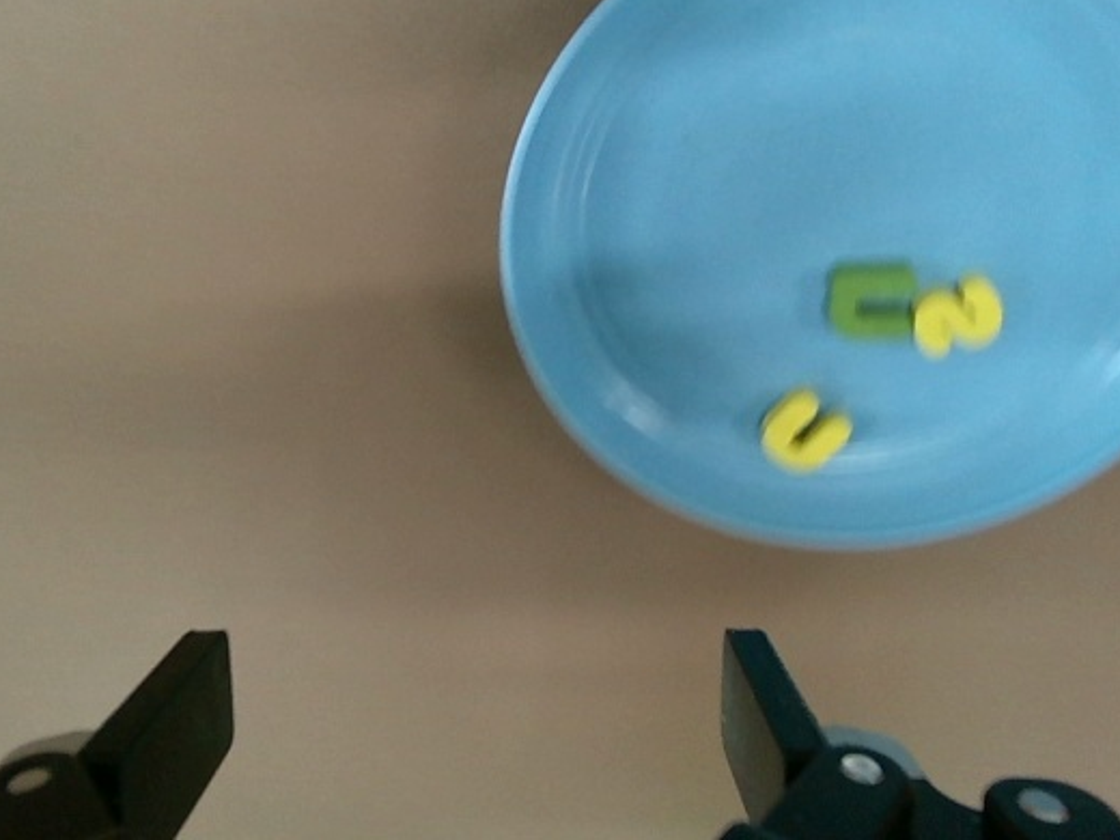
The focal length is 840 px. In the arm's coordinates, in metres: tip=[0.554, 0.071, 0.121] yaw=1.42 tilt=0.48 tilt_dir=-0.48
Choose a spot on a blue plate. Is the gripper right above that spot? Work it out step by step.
Blue plate: pixel (871, 89)
Going straight down, the gripper lands at: (554, 356)
Offset right in the image ≈ 0.083 m
Offset up in the image ≈ 0.078 m
Image right, in the arm's axes = (cos(yaw), sin(yaw)) = (cos(1.42), sin(1.42)) = (0.150, 0.989)
Image up, in the arm's axes = (-sin(yaw), cos(yaw)) = (-0.989, 0.150)
Move = offset right × image right + offset up × image up = 0.083 × (0.150, 0.989) + 0.078 × (-0.989, 0.150) = (-0.065, 0.094) m
New position = tip + move = (0.554, 0.071) + (-0.065, 0.094) = (0.489, 0.165) m
Distance to move = √((-0.065)² + 0.094²) = 0.114 m
Lined up (within 0.02 m)? 0.114 ≥ 0.02, so no
